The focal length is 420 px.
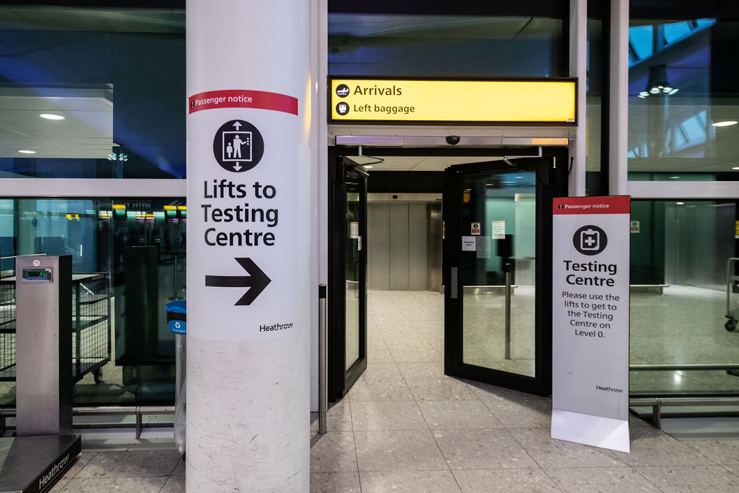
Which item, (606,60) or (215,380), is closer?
(215,380)

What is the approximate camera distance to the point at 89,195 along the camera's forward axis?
134 inches

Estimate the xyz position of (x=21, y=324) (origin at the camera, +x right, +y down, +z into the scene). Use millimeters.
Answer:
(-2297, 512, 2758)

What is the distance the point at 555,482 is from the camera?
2416 millimetres

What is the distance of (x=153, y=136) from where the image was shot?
3.54m

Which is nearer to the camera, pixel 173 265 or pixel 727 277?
pixel 173 265

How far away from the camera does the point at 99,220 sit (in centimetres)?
351

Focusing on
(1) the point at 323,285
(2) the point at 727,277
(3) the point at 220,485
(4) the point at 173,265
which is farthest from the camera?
(2) the point at 727,277

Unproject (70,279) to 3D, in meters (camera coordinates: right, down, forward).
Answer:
(-2.04, 0.23, 2.86)

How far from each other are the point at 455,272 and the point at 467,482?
2.12 m

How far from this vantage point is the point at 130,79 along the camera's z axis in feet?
11.7

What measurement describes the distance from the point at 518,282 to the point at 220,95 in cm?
327

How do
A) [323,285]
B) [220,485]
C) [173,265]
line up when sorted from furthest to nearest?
1. [173,265]
2. [323,285]
3. [220,485]

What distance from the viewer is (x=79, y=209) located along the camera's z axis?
11.4 ft

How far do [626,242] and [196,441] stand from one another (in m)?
2.90

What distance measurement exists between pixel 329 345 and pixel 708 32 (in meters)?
4.41

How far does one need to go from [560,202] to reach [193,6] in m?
2.67

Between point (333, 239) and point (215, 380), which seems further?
point (333, 239)

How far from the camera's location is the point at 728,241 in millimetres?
3990

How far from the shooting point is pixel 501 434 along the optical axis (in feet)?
9.85

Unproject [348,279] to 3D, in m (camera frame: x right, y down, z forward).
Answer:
(-0.21, 0.33, 4.15)

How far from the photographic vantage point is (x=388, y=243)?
9.86 meters

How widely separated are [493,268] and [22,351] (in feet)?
12.5
